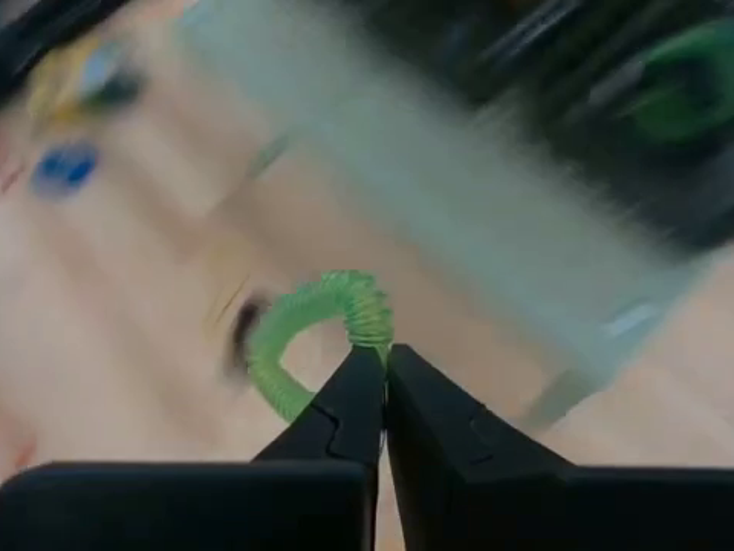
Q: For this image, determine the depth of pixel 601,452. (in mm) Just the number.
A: 321
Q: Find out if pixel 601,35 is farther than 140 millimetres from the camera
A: yes
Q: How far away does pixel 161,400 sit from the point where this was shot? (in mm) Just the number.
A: 369
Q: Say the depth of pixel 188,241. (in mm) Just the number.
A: 422
